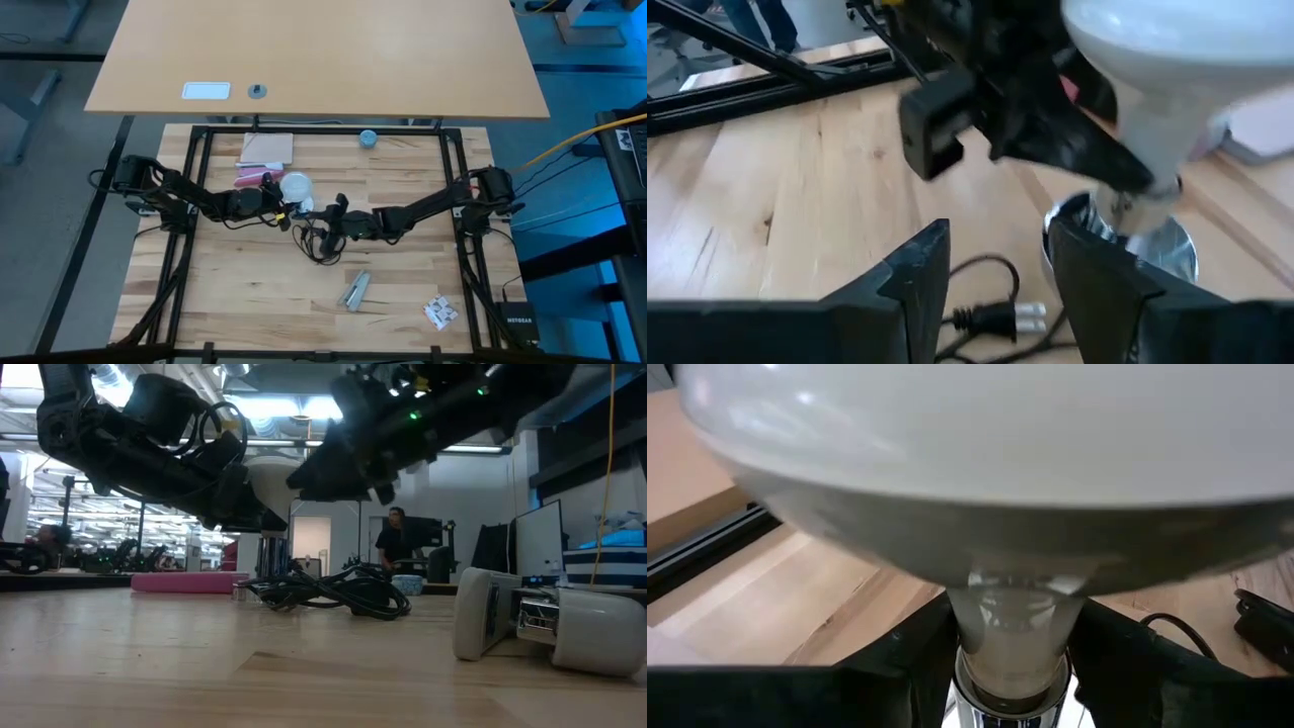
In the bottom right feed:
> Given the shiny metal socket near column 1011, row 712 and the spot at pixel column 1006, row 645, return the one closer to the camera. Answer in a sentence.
In this photo, of the shiny metal socket near column 1011, row 712 and the spot at pixel column 1006, row 645, the one closer to the camera is the spot at pixel column 1006, row 645.
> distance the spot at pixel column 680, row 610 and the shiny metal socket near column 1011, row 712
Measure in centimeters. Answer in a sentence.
The straight-line distance between the spot at pixel column 680, row 610 and the shiny metal socket near column 1011, row 712 is 25.6 centimeters.
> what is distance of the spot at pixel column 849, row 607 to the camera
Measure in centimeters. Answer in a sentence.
The spot at pixel column 849, row 607 sits 22.9 centimeters from the camera.
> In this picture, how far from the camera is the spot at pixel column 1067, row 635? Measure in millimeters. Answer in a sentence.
In camera coordinates, the spot at pixel column 1067, row 635 has a depth of 82 millimeters.
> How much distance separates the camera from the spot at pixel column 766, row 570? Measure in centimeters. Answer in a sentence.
The camera sees the spot at pixel column 766, row 570 at a depth of 26.4 centimeters.
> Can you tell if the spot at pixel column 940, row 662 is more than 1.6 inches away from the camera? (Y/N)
Y.
